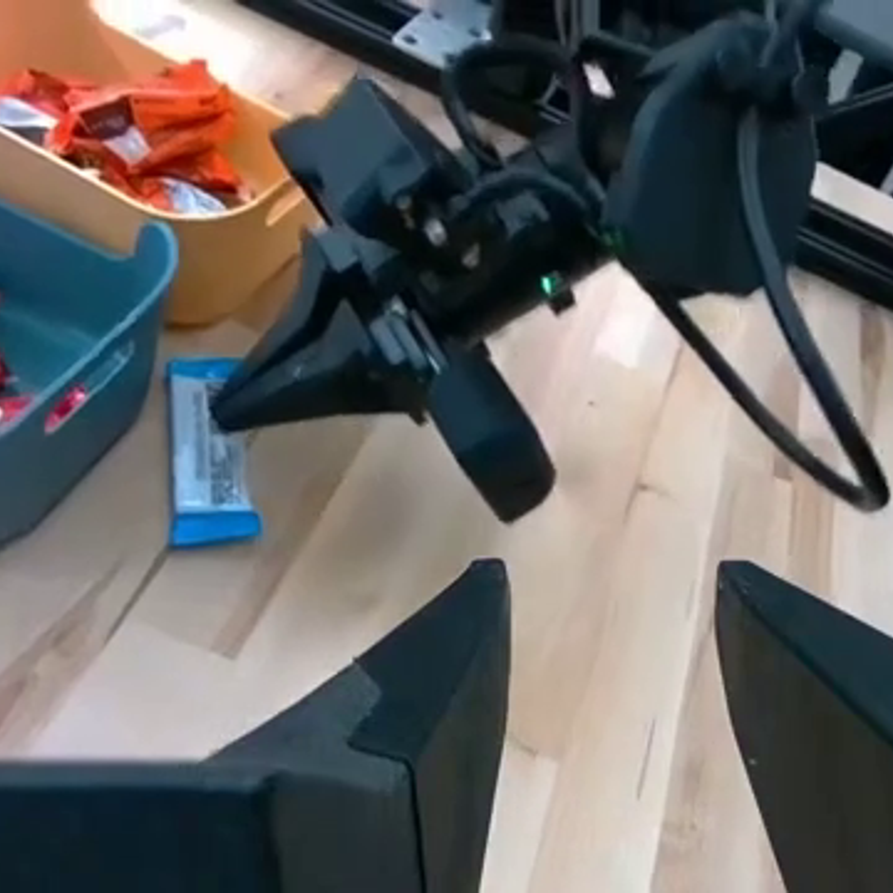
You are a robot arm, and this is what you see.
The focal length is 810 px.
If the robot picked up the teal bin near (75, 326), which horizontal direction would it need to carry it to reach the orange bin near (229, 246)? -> right
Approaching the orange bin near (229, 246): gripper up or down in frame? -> up
